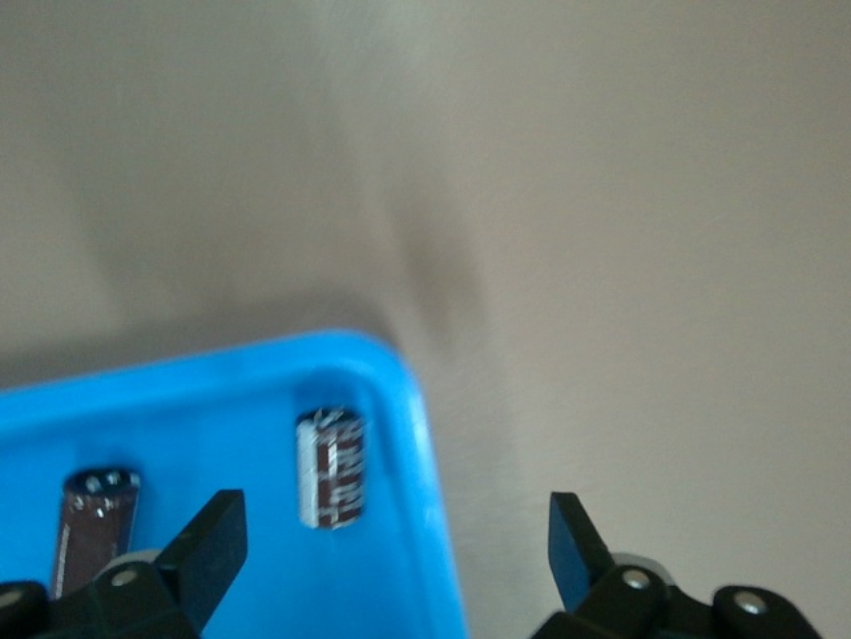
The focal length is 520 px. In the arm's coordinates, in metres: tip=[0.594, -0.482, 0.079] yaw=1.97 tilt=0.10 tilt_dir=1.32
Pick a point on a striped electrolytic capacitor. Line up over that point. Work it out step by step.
Striped electrolytic capacitor: pixel (334, 467)
Where the gripper would land: (394, 457)
Offset right in the picture ≈ -0.024 m
Offset up in the picture ≈ -0.001 m
Picture right, in the arm's axes = (cos(yaw), sin(yaw)) = (cos(1.97), sin(1.97)) = (-0.389, 0.921)
Picture up, in the arm's axes = (-sin(yaw), cos(yaw)) = (-0.921, -0.389)
Move = offset right × picture right + offset up × picture up = -0.024 × (-0.389, 0.921) + (-0.001) × (-0.921, -0.389) = (0.010, -0.022) m
Target = tip + move = (0.594, -0.482) + (0.010, -0.022) = (0.604, -0.504) m
Length of the move = √(0.010² + (-0.022)²) = 0.024 m
Lined up to begin with (within 0.02 m)? 0.024 ≥ 0.02, so no
